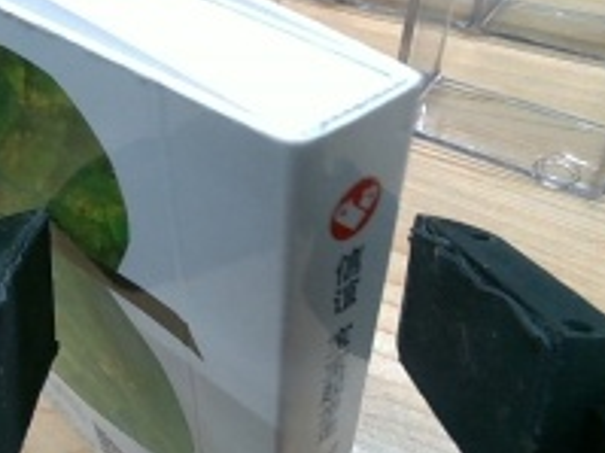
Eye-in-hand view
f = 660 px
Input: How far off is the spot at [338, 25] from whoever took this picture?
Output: 35.0 centimetres
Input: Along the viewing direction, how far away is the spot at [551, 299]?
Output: 8.2 centimetres
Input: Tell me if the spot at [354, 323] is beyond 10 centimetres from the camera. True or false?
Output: false
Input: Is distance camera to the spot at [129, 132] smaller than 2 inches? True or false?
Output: false
